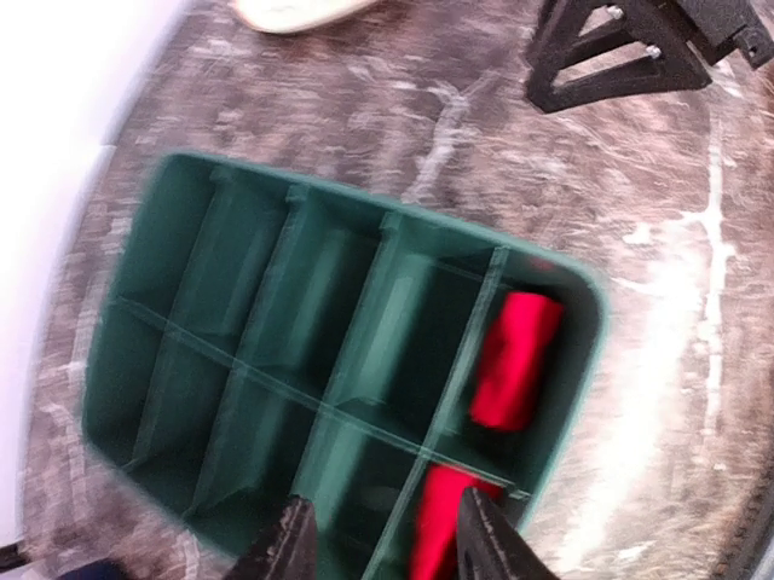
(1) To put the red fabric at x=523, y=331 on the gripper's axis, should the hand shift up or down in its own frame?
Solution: down
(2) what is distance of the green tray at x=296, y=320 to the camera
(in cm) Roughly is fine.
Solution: 29
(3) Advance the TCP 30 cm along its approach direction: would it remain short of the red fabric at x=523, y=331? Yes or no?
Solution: no
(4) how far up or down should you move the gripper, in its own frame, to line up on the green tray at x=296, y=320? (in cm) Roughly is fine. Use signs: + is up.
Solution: -5
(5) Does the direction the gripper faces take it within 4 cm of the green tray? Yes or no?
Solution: no
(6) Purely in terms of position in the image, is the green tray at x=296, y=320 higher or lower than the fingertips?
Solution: higher
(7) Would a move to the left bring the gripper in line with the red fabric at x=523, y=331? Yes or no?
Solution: no
